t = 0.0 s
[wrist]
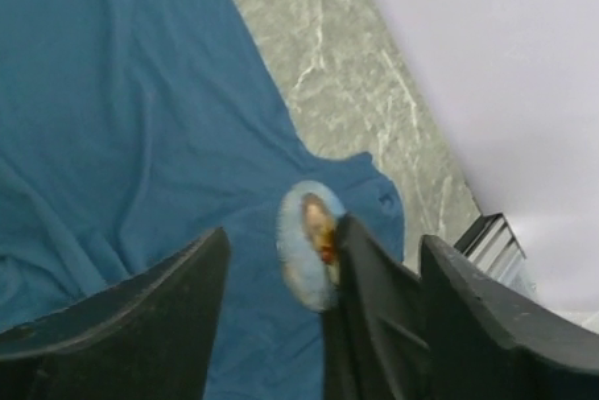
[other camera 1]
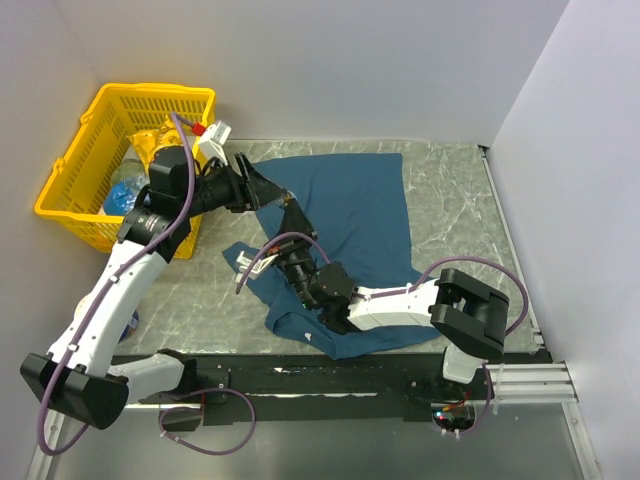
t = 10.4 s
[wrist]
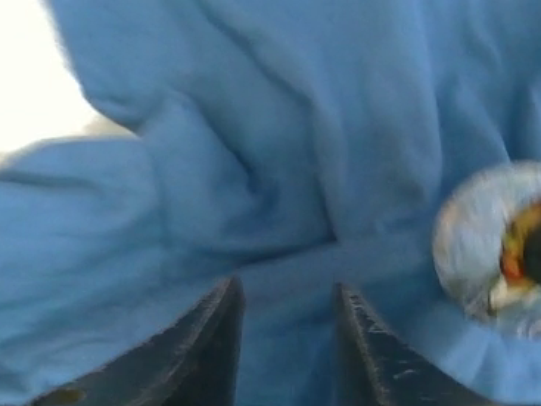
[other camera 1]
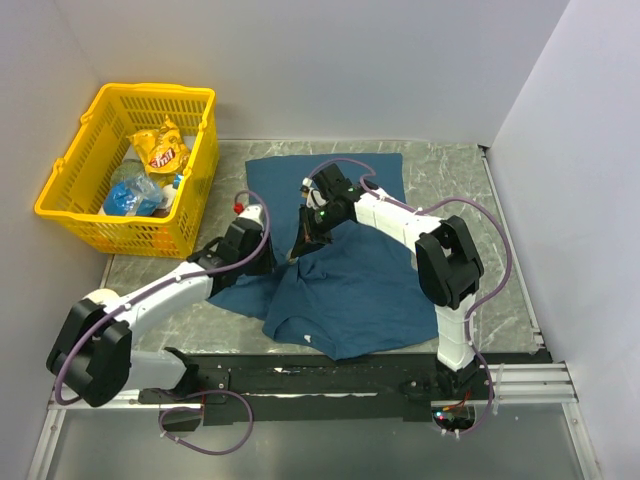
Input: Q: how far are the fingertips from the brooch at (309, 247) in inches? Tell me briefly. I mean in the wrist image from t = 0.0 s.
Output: That's about 0.9 in.
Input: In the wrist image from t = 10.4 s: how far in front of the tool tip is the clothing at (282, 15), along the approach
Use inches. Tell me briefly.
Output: Looks like 4.1 in.
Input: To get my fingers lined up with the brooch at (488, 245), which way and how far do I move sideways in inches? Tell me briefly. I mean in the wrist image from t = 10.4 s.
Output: That's 1.9 in right.
